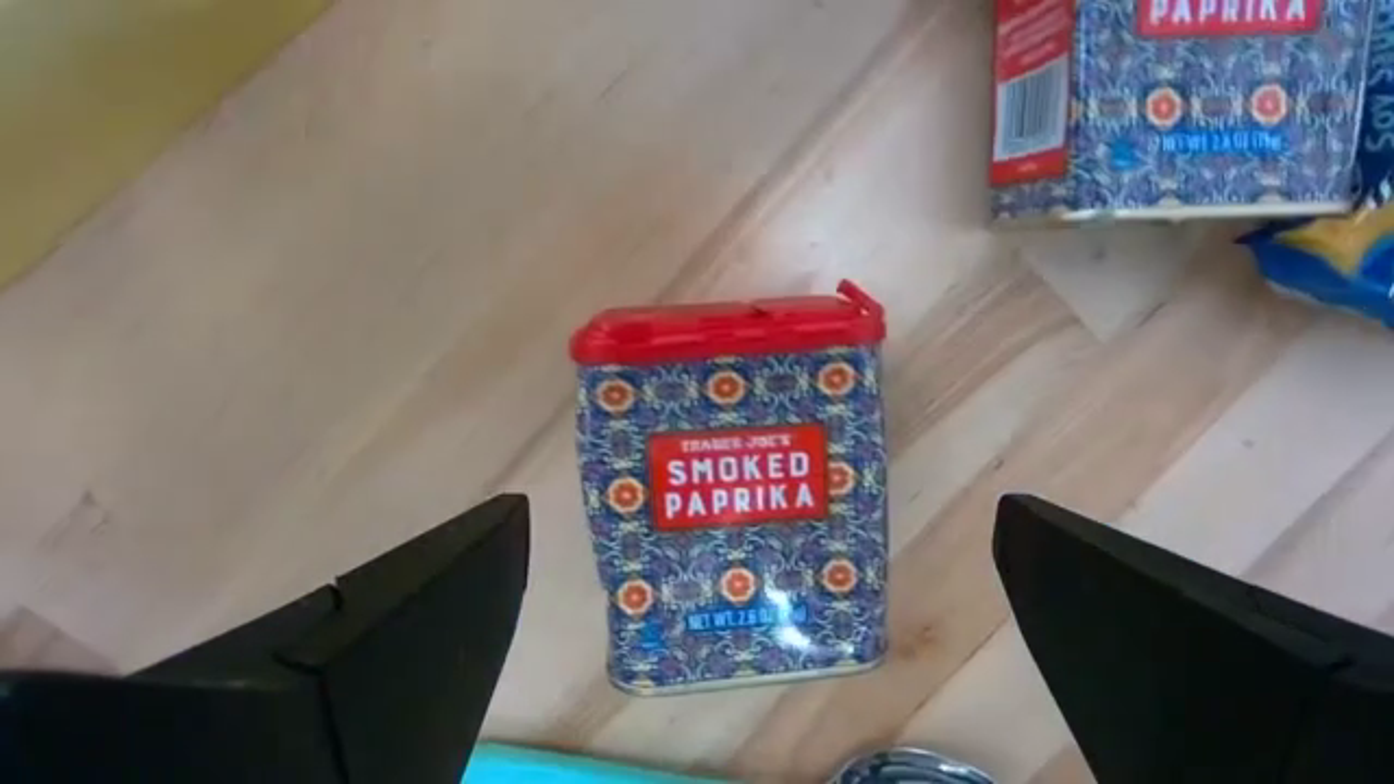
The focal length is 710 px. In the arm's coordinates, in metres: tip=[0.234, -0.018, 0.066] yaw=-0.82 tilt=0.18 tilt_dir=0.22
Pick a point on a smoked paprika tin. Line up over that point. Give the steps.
Smoked paprika tin: pixel (728, 395)
Going straight down, the gripper lands at: (734, 453)
Error right in the picture: about -0.002 m
Error up in the picture: about 0.013 m
Picture right, in the arm's axes = (cos(yaw), sin(yaw)) = (cos(-0.82), sin(-0.82)) = (0.682, -0.731)
Picture up, in the arm's axes = (-sin(yaw), cos(yaw)) = (0.731, 0.682)
Move = error right * picture right + error up * picture up = -0.002 * (0.682, -0.731) + 0.013 * (0.731, 0.682) = (0.008, 0.010) m
Goal = tip + move = (0.234, -0.018) + (0.008, 0.010) = (0.242, -0.008) m
Distance to move = sqrt(0.008^2 + 0.010^2) = 0.013 m
Already lined up (within 0.02 m)? 0.013 < 0.02, so yes
